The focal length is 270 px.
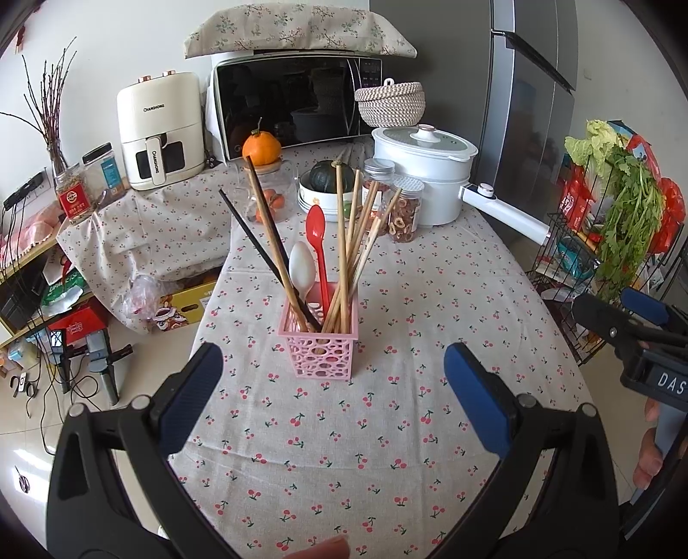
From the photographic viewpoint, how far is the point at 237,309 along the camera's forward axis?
0.39 meters

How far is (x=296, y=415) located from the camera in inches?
10.62

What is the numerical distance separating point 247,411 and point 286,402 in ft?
0.16

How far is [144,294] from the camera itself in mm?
545

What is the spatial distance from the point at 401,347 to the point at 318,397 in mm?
129

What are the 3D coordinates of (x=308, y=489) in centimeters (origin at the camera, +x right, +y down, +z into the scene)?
(-2.4, 22.5, 20.1)

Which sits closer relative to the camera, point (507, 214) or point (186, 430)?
point (186, 430)

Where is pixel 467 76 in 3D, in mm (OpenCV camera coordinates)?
(377, -540, 516)

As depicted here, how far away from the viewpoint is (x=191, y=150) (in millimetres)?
557

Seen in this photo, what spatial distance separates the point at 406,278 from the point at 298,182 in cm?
34.1

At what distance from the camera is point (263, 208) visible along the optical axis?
0.24 meters

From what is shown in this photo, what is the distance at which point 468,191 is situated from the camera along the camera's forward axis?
0.47 metres

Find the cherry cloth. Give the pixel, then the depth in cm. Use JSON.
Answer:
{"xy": [366, 452], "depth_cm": 23.4}

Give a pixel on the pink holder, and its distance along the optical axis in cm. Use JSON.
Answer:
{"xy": [320, 344], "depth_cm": 25.4}

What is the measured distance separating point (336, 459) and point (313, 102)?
28.25 inches

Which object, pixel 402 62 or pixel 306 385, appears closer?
pixel 306 385

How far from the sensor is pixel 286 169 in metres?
0.56

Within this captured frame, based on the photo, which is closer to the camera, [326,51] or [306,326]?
[306,326]

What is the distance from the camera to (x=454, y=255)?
479 mm
